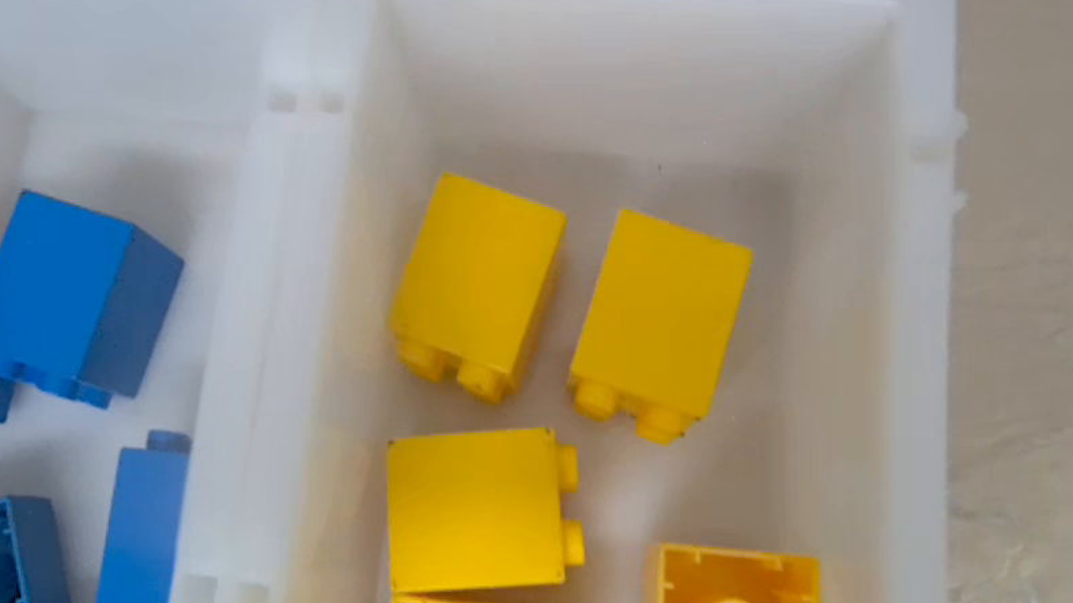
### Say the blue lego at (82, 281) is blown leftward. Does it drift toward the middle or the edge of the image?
the edge

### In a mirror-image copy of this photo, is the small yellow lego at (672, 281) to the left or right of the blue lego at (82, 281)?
left

